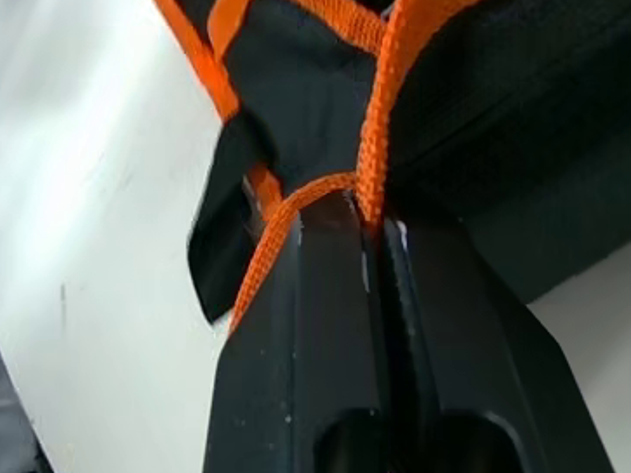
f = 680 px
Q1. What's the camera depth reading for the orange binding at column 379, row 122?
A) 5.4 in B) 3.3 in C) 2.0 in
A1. B

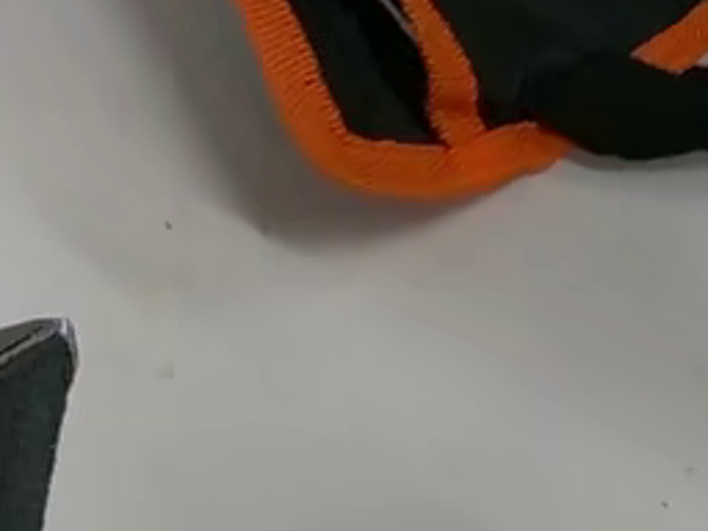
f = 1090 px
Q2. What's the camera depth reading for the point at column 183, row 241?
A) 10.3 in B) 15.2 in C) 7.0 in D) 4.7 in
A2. C

